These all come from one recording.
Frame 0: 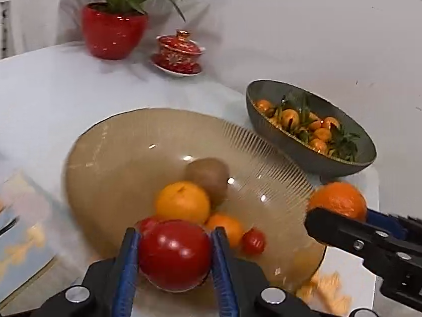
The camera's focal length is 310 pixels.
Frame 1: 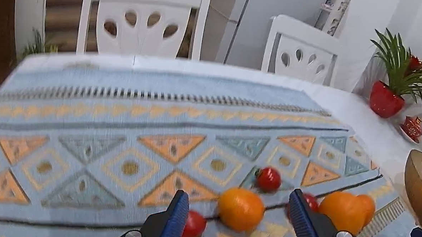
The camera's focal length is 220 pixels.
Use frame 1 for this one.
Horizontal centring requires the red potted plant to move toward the left.
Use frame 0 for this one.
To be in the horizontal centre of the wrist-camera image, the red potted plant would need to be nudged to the right.
